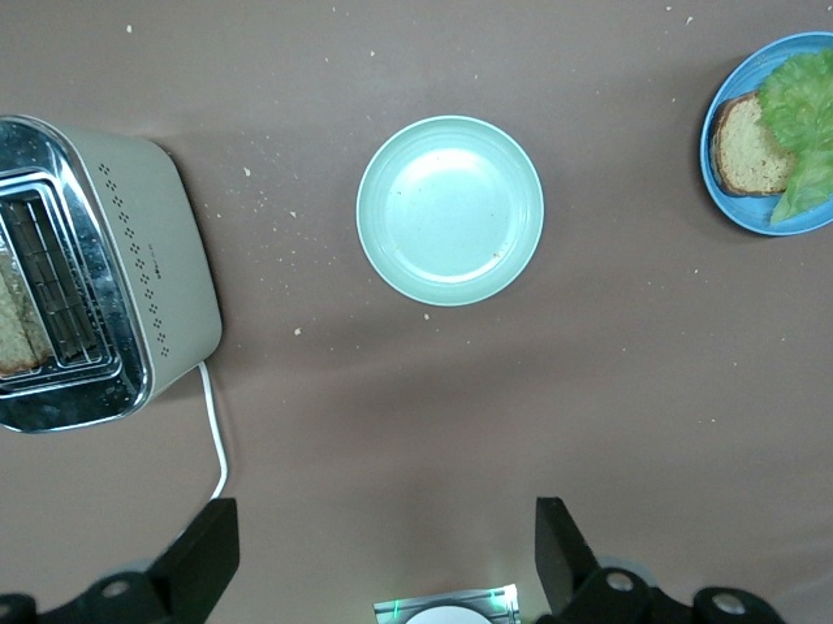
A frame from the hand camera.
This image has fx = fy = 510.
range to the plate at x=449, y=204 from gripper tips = 16.9 in
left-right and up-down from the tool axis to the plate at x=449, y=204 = right by 1.6 in, up by 5.9 in
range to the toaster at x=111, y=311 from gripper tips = 13.3 in
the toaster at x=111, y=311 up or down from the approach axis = up
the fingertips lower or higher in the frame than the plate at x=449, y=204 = lower
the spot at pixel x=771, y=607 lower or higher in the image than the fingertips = lower
